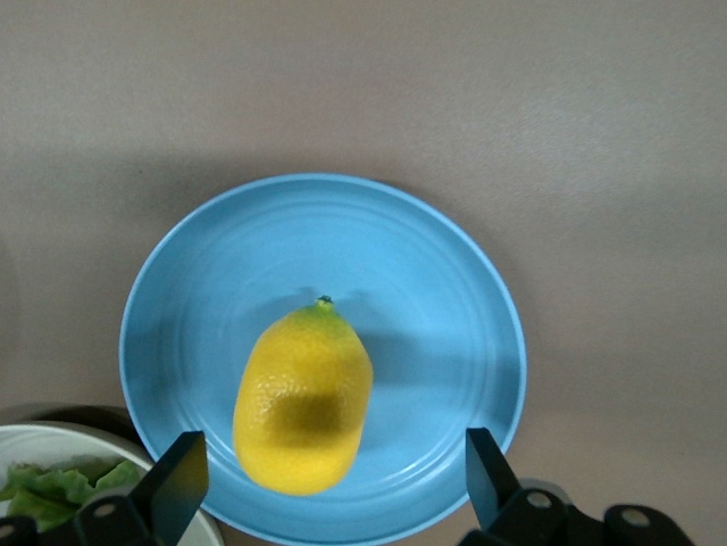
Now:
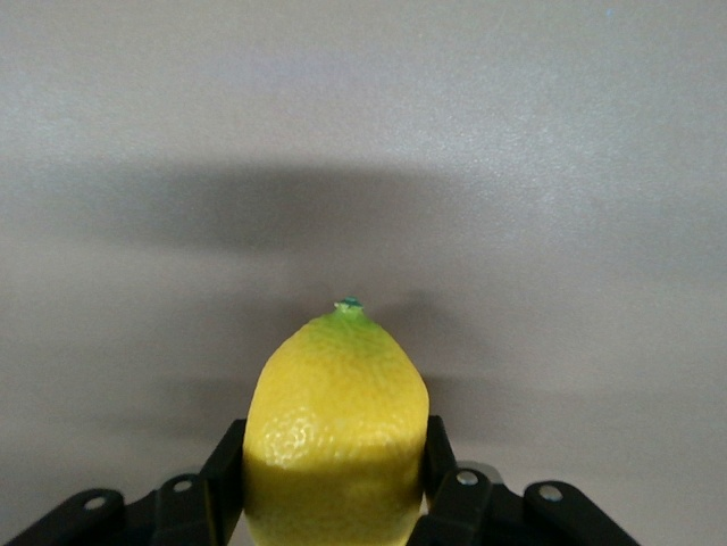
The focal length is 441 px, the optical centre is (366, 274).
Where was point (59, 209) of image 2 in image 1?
[677, 284]
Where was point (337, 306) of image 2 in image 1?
moved
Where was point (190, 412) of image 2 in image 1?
out of view
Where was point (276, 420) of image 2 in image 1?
moved
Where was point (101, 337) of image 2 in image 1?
[681, 381]
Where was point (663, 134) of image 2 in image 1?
out of view
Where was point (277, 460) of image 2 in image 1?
moved
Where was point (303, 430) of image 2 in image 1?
moved
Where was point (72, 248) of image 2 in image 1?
[678, 313]
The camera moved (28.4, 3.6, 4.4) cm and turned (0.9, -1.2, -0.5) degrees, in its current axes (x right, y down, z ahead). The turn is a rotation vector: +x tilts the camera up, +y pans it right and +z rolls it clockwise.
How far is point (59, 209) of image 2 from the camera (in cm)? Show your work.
Same point in image 1: (677, 284)
Lens distortion: small
Corrected for the turn = (677, 284) rotated by (-0.9, 1.2, 0.5) degrees = (691, 294)
Disparity in x = 691 - 59 = 632 px
Pixels from centre = 691 - 366 = 325 px
Depth = (focal length * move right - pixels from centre * move ahead) / disparity = (441 * 28.4 - 325 * 4.4) / 632 = (12524.4 - 1430) / 632 = 11094.4 / 632 = 17.6 cm
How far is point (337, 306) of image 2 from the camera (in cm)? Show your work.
Same point in image 1: it moved, so can't triangulate
Depth by eye ≈ 14.6 cm
